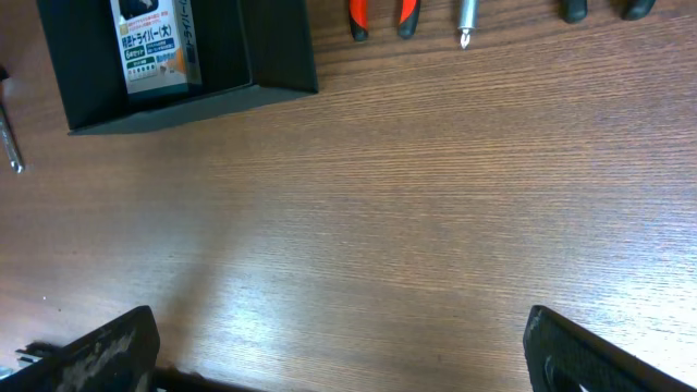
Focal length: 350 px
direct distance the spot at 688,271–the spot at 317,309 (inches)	10.6
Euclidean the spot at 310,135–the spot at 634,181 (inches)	9.0
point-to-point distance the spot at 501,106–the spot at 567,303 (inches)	5.7
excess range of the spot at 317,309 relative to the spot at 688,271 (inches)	4.3
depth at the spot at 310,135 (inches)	11.8
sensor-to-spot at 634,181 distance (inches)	8.6
